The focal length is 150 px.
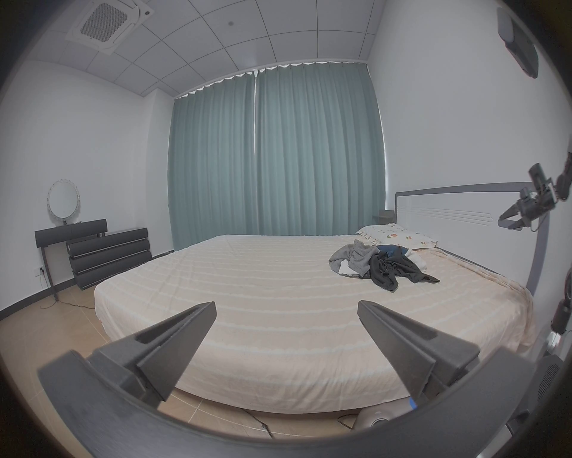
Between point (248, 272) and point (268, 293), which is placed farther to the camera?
point (248, 272)

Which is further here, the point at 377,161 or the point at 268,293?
the point at 377,161

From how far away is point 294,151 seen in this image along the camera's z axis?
184.0 cm

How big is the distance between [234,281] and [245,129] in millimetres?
2050

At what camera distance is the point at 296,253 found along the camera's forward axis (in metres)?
1.049

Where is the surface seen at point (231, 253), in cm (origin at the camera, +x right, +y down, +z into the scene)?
(-39.1, 17.8, 107.8)

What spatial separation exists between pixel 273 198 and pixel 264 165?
1.503ft

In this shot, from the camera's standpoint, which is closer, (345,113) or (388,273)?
(388,273)

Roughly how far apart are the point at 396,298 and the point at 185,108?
351.7 cm

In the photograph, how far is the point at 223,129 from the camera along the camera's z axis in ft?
6.345

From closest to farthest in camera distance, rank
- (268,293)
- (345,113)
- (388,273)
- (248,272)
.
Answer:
(268,293) → (388,273) → (248,272) → (345,113)

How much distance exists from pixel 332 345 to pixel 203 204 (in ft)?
7.813

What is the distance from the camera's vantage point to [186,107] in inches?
77.16

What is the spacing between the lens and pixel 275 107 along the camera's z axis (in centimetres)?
177.5

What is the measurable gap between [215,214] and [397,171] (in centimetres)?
241.2

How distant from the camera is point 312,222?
1939 millimetres

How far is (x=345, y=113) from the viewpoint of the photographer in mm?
1653

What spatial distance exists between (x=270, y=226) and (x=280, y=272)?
4.367 feet

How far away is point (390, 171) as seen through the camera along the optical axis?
155.2 centimetres

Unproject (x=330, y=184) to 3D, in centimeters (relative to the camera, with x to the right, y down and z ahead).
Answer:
(55.8, -54.6, 183.5)

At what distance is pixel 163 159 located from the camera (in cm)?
206.9

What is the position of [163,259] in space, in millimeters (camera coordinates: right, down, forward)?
(-832, 211, 878)

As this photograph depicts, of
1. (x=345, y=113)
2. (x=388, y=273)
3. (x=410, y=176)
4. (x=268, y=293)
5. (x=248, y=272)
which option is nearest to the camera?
(x=268, y=293)
